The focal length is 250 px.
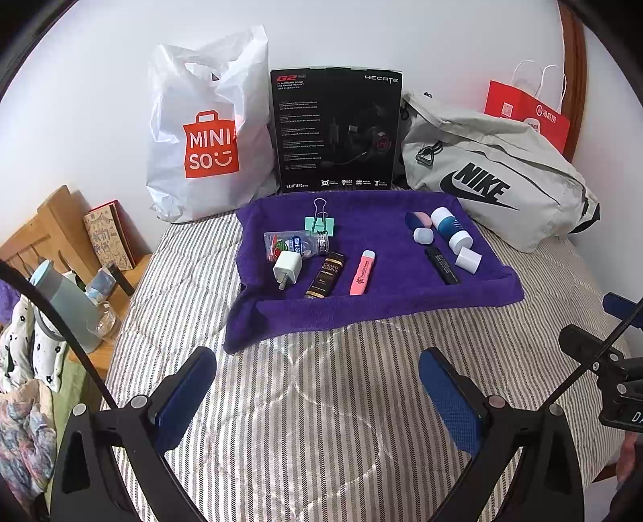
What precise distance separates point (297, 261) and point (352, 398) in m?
0.16

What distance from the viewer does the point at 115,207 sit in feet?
1.65

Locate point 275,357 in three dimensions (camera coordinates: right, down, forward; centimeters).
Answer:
(-4.4, 8.1, 24.2)

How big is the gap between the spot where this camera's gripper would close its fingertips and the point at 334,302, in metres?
0.11

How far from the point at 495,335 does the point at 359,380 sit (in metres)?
0.18

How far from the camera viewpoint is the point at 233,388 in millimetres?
218

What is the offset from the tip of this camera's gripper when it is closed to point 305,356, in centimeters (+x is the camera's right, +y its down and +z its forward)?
(-1.2, 4.4, 11.0)

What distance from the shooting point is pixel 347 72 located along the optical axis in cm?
28.0

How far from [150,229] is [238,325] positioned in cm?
57.9

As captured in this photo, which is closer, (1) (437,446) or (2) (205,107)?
(1) (437,446)

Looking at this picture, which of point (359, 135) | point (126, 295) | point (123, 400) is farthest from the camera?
point (126, 295)

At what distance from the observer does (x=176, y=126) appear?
0.911ft

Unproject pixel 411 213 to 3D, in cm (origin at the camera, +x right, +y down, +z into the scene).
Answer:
(14.5, -10.1, 35.6)

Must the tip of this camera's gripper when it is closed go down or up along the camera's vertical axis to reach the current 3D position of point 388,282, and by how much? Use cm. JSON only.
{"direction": "up", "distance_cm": 3.0}

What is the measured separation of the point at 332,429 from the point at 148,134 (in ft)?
1.60

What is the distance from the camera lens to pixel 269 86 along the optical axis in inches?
11.41

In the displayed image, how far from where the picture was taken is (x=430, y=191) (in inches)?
16.01

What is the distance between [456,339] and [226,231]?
0.37 metres

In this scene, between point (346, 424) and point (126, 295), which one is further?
point (126, 295)

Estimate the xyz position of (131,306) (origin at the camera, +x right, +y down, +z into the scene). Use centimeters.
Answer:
(-27.7, 4.1, 28.8)

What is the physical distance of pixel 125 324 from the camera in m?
0.27

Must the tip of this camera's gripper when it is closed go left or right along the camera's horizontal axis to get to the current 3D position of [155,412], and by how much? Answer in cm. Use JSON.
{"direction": "left", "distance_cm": 5.3}

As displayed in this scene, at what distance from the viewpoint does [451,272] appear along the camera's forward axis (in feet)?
0.94

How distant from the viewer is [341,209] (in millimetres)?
381

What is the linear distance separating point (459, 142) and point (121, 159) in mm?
758

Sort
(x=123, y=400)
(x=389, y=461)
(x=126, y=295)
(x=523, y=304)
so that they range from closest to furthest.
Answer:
(x=389, y=461)
(x=123, y=400)
(x=523, y=304)
(x=126, y=295)

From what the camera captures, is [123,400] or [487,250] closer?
[123,400]
